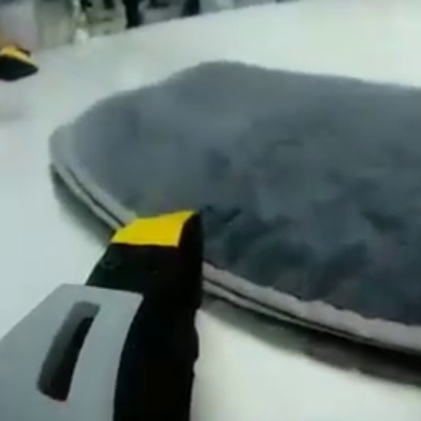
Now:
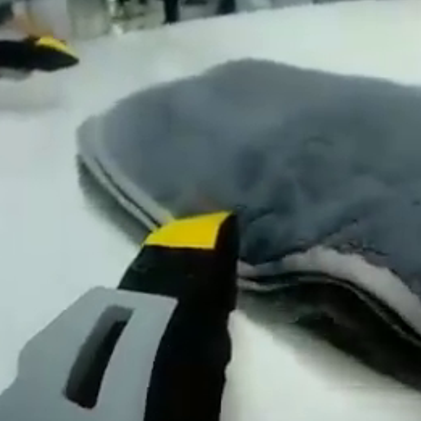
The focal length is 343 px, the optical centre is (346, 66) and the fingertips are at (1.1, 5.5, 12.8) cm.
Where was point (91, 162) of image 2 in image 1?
[63, 171]
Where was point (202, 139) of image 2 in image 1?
[171, 144]
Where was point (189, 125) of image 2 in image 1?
[158, 130]
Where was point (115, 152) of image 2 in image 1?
[85, 160]
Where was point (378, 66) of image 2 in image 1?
[345, 65]
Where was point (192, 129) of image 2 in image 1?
[161, 135]
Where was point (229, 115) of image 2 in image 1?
[199, 119]
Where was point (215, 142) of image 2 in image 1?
[185, 147]
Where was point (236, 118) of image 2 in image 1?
[206, 122]
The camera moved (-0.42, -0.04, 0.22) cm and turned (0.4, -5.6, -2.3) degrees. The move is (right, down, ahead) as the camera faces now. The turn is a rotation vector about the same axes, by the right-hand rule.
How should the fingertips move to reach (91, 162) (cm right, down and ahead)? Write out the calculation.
Same point in image 1: (63, 171)
Lens distortion: too large to triangulate
Estimated depth ≈ 13.5 cm
Right of the camera ≈ -13.2 cm
Down from the camera ≈ 5.0 cm
Offset = (right, down, depth) - fingertips = (-13.2, 5.0, 13.5) - (1.1, 5.5, 12.8) = (-14.3, -0.5, 0.7) cm
Between the fingers? no
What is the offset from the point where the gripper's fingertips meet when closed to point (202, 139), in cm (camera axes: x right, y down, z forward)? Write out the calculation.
Same point in image 1: (171, 144)
Lens distortion: too large to triangulate
Estimated depth ≈ 14.1 cm
Right of the camera ≈ -6.5 cm
Down from the camera ≈ 3.3 cm
Offset = (right, down, depth) - fingertips = (-6.5, 3.3, 14.1) - (1.1, 5.5, 12.8) = (-7.6, -2.2, 1.3) cm
Between the fingers? no
